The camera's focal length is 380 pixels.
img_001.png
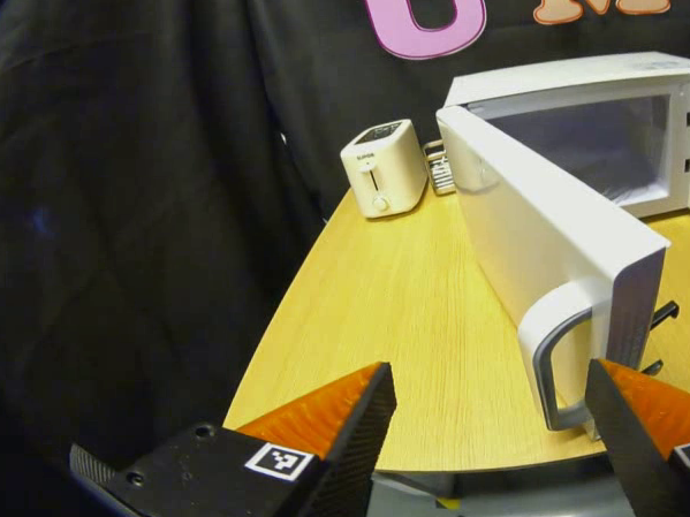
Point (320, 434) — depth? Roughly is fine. roughly 10 cm
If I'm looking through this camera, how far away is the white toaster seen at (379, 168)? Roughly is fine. roughly 65 cm
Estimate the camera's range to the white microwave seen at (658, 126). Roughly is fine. roughly 32 cm
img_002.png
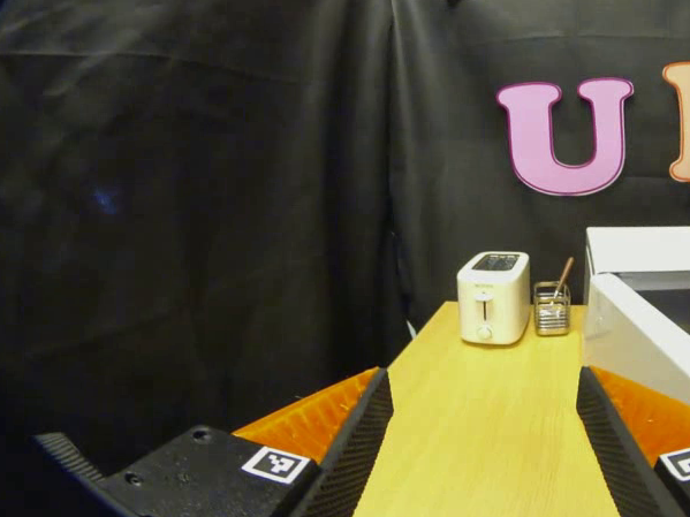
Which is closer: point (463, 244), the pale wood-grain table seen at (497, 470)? the pale wood-grain table seen at (497, 470)
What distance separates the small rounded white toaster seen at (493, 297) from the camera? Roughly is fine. roughly 61 cm
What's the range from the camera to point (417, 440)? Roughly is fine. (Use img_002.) roughly 46 cm
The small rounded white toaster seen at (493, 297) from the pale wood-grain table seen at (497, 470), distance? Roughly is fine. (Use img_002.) roughly 35 cm
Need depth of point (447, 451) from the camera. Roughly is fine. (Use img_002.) roughly 42 cm
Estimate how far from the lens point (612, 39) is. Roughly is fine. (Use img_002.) roughly 49 cm
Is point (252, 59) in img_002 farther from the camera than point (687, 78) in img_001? yes
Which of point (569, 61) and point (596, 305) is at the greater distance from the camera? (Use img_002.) point (569, 61)
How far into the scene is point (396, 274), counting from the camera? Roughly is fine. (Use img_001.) roughly 56 cm
